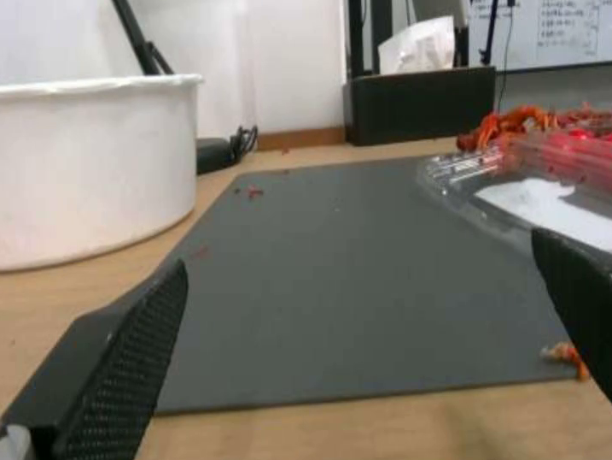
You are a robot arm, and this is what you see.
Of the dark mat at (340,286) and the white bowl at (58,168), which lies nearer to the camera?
the dark mat
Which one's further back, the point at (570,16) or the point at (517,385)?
the point at (570,16)
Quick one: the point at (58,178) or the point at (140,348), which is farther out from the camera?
the point at (58,178)
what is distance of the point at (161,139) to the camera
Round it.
31 centimeters
